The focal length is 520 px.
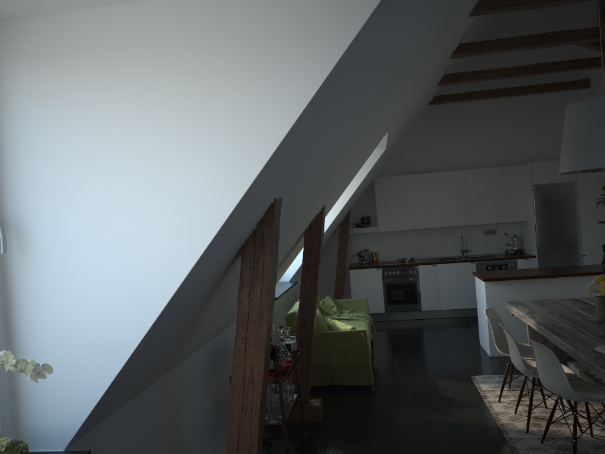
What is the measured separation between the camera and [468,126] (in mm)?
8977

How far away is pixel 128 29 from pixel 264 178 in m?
0.73

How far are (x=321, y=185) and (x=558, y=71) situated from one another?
5237 mm

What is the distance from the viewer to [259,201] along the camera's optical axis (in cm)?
216

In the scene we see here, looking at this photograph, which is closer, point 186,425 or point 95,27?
point 95,27

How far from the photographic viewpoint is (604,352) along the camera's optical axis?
323 cm

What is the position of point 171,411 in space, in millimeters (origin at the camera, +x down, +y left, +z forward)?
(1041, 744, 2965)

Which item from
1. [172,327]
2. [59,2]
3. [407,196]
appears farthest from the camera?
[407,196]

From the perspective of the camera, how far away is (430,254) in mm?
9111

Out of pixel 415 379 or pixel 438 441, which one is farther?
pixel 415 379

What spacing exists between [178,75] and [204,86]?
104 millimetres

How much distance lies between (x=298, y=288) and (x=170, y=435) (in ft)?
15.7

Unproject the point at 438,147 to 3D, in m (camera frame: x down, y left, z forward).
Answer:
(-1.37, -2.35, 9.05)

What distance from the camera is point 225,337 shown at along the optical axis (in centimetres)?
408

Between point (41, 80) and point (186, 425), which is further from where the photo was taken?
point (186, 425)

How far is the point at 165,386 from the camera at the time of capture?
9.58ft

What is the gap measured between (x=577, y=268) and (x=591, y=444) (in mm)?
3071

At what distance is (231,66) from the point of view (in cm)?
186

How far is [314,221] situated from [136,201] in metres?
2.68

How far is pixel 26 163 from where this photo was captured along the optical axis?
1.98m

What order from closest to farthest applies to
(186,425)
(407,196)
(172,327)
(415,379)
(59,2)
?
(59,2) → (172,327) → (186,425) → (415,379) → (407,196)

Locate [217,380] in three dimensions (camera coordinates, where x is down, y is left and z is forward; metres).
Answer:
(1.11, 0.62, 3.80)

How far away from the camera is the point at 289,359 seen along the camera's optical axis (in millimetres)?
3747
